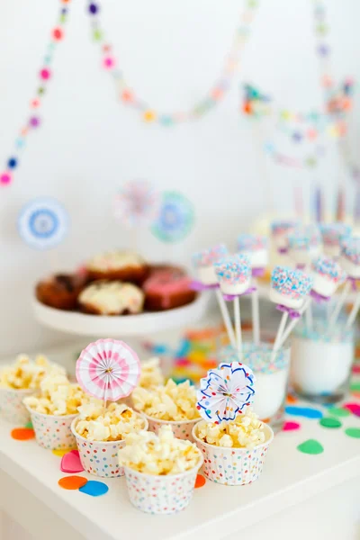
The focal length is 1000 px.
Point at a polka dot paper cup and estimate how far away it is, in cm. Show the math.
Position in the image: (233, 461)
Opposite edges: (203, 463), (265, 458)
Apparent span = sqrt((265 - 203)^2 + (463 - 458)^2) = 62 px
True span: about 6.4 cm
Distance from the camera = focal length * true span / apparent span = 1000 * 6.4 / 62 = 103.2 cm
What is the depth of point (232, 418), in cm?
104.0
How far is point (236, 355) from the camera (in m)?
1.166
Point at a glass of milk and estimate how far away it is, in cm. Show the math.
Position in the image: (265, 379)
Opposite edges: (251, 342), (282, 427)
Apparent span = sqrt((282 - 251)^2 + (427 - 342)^2) = 90 px
True span: about 10.4 cm
Distance from the camera = focal length * true span / apparent span = 1000 * 10.4 / 90 = 115.6 cm
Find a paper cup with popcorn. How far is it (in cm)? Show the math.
Position in the image: (230, 427)
Opposite edges: (224, 364), (236, 485)
Apparent span = sqrt((236 - 224)^2 + (485 - 364)^2) = 122 px
True span: about 12.8 cm
Distance from the camera = focal length * true span / apparent span = 1000 * 12.8 / 122 = 104.9 cm
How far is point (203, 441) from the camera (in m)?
1.048
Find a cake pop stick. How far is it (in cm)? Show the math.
Position in the image: (257, 270)
Opposite edges: (253, 235), (257, 344)
Apparent span = sqrt((257 - 253)^2 + (344 - 235)^2) = 109 px
True span: about 13.4 cm
Distance from the camera = focal length * true span / apparent span = 1000 * 13.4 / 109 = 122.9 cm
